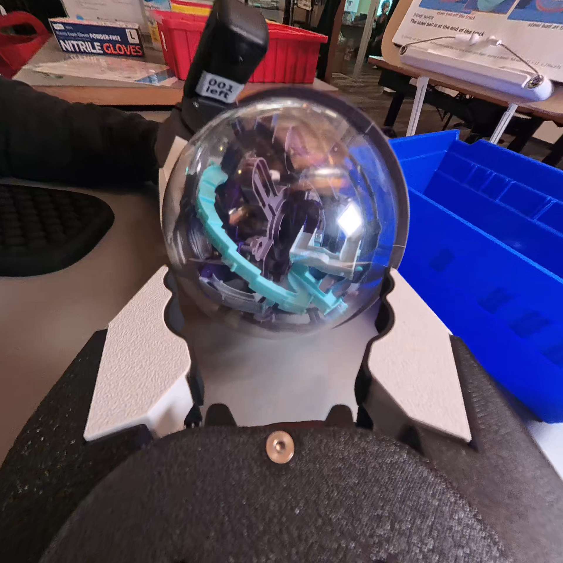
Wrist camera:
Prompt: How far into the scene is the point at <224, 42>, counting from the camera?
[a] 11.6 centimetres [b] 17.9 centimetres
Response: b

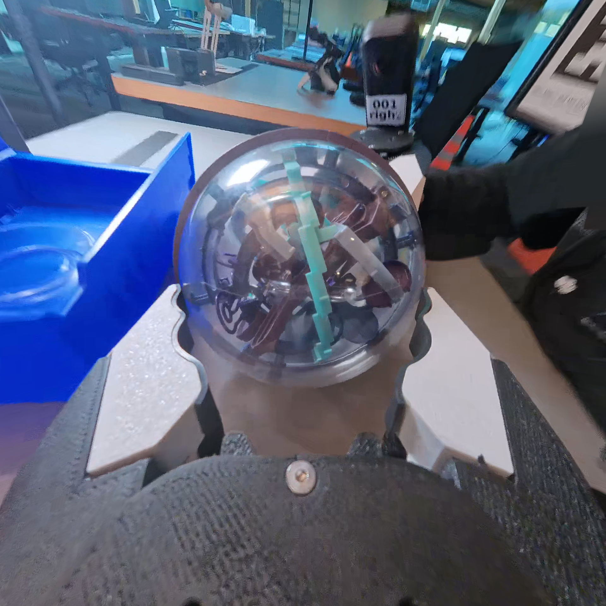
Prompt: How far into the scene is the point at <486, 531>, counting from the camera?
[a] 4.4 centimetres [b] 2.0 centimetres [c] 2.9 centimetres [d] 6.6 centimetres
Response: a

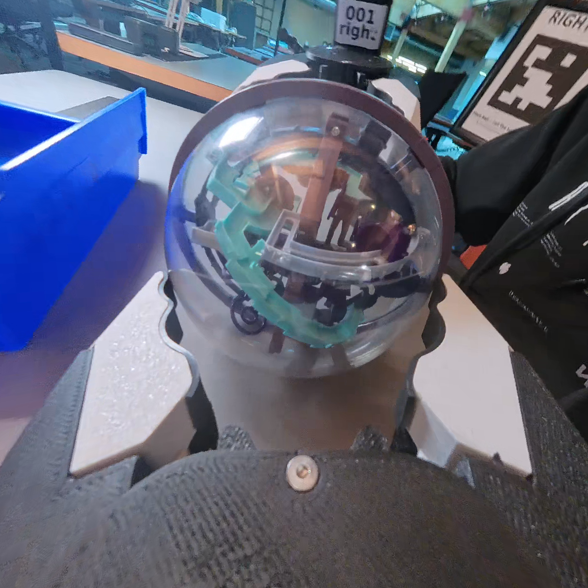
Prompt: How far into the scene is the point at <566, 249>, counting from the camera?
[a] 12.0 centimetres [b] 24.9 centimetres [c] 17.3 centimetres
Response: b

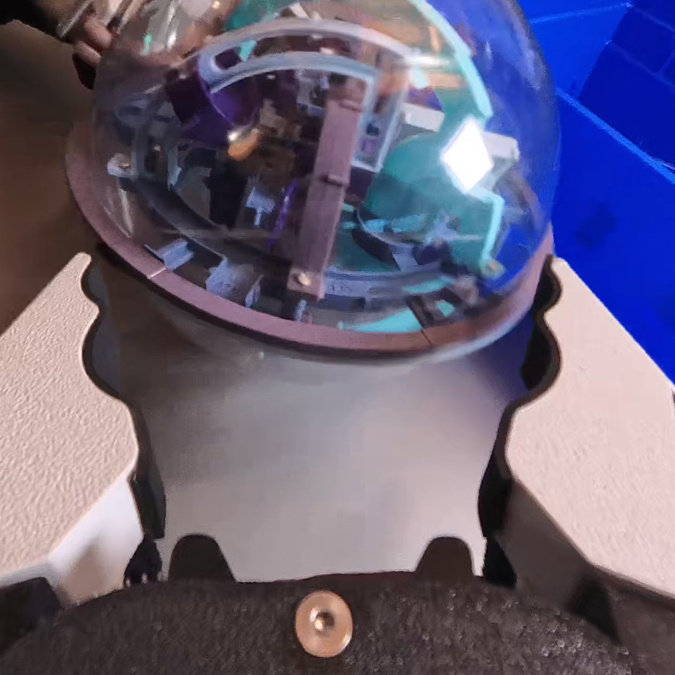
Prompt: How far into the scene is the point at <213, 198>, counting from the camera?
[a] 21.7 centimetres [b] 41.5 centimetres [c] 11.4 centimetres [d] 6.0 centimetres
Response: c

